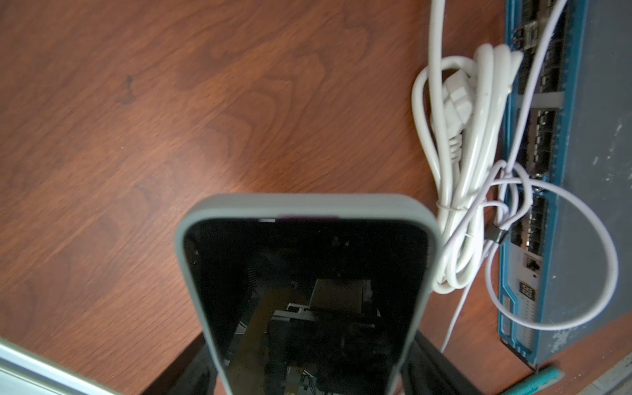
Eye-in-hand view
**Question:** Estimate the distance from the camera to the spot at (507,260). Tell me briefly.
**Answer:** I'd say 233 mm.

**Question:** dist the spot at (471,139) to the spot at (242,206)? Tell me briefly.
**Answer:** Just about 149 mm.

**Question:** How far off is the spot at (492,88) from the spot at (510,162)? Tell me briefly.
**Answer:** Straight line: 77 mm.

